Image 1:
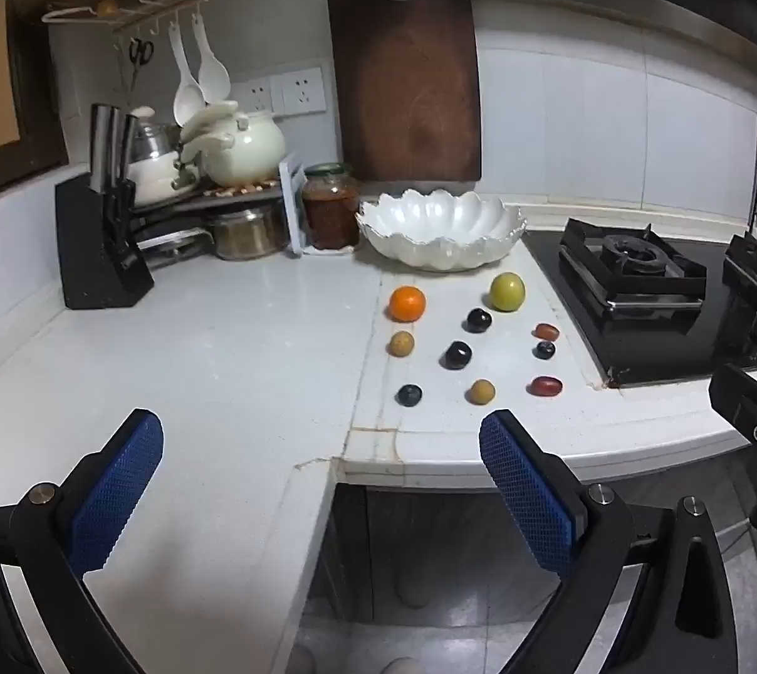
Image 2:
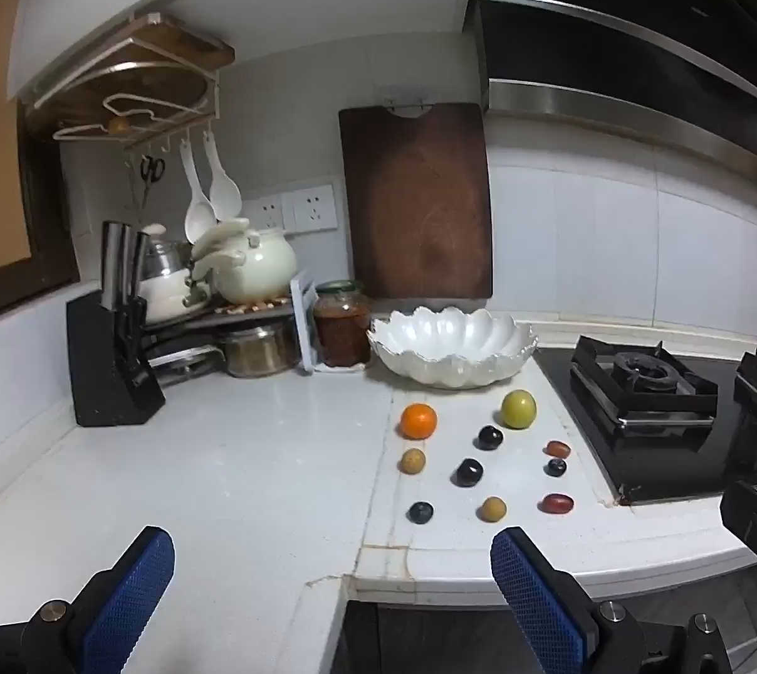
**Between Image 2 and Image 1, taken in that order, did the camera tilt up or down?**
down

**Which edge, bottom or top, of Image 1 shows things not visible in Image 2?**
bottom

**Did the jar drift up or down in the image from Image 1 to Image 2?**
down

